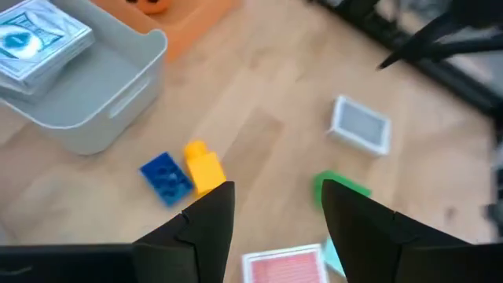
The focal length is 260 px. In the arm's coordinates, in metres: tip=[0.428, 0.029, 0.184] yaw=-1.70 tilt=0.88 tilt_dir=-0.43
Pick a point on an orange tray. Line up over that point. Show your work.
Orange tray: pixel (191, 16)
Where the gripper would land: (203, 239)
Offset right in the picture ≈ -0.049 m
Offset up in the picture ≈ 0.234 m
Picture right, in the arm's axes = (cos(yaw), sin(yaw)) = (cos(-1.70), sin(-1.70)) = (-0.129, -0.992)
Picture up, in the arm's axes = (-sin(yaw), cos(yaw)) = (0.992, -0.129)
Move = offset right × picture right + offset up × picture up = -0.049 × (-0.129, -0.992) + 0.234 × (0.992, -0.129) = (0.238, 0.018) m
Goal = tip + move = (0.428, 0.029) + (0.238, 0.018) = (0.666, 0.047) m
Distance to move = √(0.238² + 0.018²) = 0.239 m
Lined up to begin with (within 0.02 m)? 0.239 ≥ 0.02, so no
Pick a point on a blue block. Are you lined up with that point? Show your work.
Blue block: pixel (168, 180)
Where the gripper would land: (203, 239)
Offset right in the picture ≈ -0.044 m
Offset up in the picture ≈ 0.052 m
Picture right, in the arm's axes = (cos(yaw), sin(yaw)) = (cos(-1.70), sin(-1.70)) = (-0.129, -0.992)
Picture up, in the arm's axes = (-sin(yaw), cos(yaw)) = (0.992, -0.129)
Move = offset right × picture right + offset up × picture up = -0.044 × (-0.129, -0.992) + 0.052 × (0.992, -0.129) = (0.057, 0.037) m
Goal = tip + move = (0.428, 0.029) + (0.057, 0.037) = (0.485, 0.066) m
Distance to move = √(0.057² + 0.037²) = 0.068 m
Lined up (within 0.02 m)? 0.068 ≥ 0.02, so no
